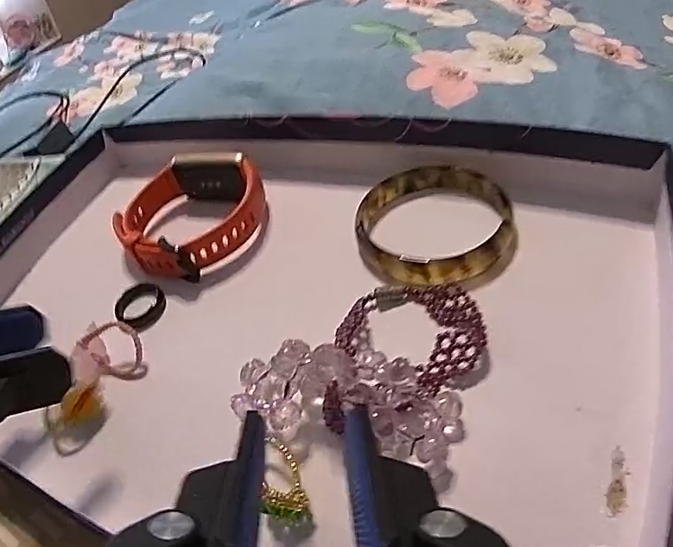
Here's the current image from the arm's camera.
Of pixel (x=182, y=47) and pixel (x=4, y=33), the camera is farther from pixel (x=4, y=33).
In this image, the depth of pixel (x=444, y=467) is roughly 0.139 m.
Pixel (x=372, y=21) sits 0.508 m from the camera.
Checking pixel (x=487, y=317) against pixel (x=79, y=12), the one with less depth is pixel (x=487, y=317).
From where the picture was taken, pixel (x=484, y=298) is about 0.179 m away.
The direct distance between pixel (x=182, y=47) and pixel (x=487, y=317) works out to 0.830 m.
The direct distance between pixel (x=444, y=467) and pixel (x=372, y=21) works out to 0.486 m.
